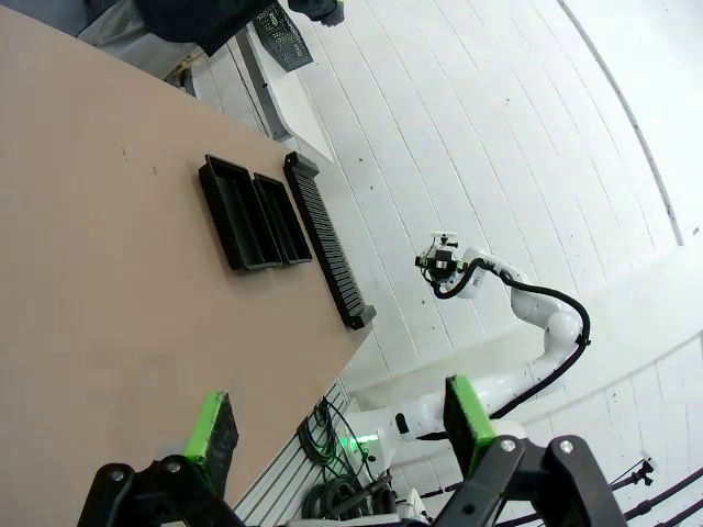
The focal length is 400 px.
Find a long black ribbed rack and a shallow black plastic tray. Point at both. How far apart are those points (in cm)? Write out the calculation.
Long black ribbed rack: pixel (301, 170), depth ≈ 103.5 cm
Shallow black plastic tray: pixel (269, 186), depth ≈ 78.5 cm
Gap across the image ≈ 10.0 cm
Depth gap = 103.5 - 78.5 = 25.0 cm
Total distance = √(gap across the image² + depth gap²) = √(10.0² + 25.0²) = 26.9 cm
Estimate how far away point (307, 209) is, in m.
0.976
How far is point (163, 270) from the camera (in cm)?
42.2
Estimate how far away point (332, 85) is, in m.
2.194
